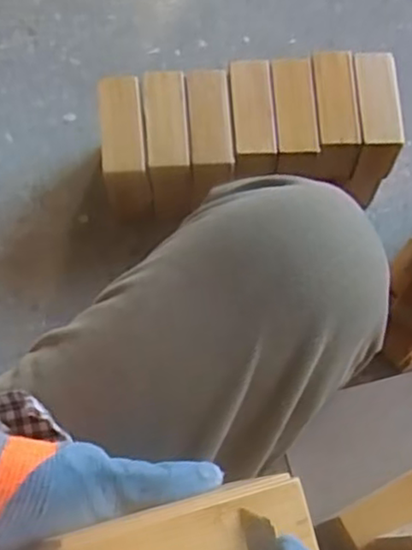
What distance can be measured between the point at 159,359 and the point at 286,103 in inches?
22.29

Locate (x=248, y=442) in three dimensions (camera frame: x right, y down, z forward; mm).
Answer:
(26, 102, 394)

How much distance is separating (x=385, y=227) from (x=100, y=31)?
20.44 inches

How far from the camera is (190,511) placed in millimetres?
295

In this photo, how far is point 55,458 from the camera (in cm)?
32.0

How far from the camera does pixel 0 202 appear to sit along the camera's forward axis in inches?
38.49

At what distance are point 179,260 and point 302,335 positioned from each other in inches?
3.30

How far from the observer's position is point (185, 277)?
390mm

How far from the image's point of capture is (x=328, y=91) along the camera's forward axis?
2.828 feet

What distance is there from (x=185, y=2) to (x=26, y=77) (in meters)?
0.258

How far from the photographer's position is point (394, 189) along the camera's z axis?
3.267 ft

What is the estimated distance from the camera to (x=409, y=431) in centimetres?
45.9

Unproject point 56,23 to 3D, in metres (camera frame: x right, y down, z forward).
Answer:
(-0.217, -0.355, 1.108)

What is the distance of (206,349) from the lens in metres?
0.378

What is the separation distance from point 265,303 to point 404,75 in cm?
78.3

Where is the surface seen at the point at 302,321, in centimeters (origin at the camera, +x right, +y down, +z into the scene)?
(5.5, 2.8, 38.0)

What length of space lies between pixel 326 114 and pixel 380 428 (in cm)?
49.4

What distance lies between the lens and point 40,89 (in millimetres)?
1050
